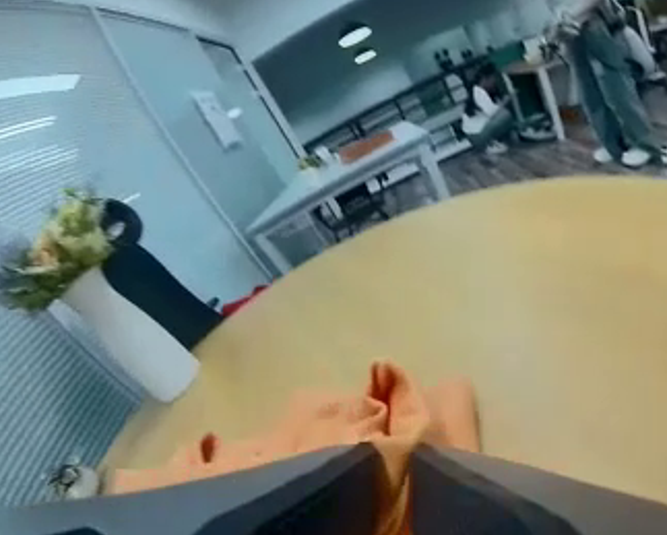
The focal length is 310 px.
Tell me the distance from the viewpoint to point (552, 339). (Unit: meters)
0.177m

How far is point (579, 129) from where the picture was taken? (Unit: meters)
2.241m

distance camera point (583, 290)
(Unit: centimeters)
19.1cm

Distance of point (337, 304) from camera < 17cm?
no

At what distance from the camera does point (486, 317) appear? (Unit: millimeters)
235mm

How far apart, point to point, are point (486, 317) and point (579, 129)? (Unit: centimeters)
323.1cm

